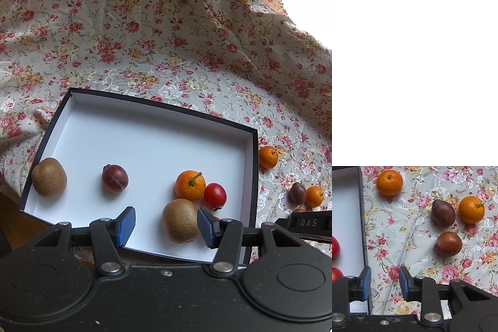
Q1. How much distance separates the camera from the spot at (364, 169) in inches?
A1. About 9.7 inches.

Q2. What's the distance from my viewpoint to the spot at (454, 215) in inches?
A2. About 9.1 inches.

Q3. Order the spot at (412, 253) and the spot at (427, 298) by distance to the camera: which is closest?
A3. The spot at (427, 298).

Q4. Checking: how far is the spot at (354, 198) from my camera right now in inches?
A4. About 9.3 inches.

